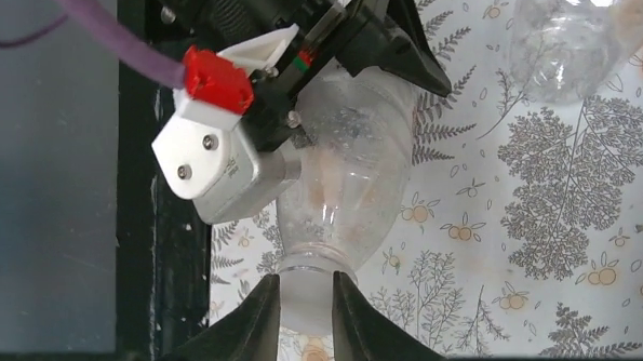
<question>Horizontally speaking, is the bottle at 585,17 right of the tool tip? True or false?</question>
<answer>True</answer>
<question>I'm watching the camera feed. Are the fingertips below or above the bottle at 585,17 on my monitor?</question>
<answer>Below.</answer>
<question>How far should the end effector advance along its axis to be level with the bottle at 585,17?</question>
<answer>Approx. 0.213 m.</answer>
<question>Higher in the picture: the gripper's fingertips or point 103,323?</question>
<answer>The gripper's fingertips.</answer>
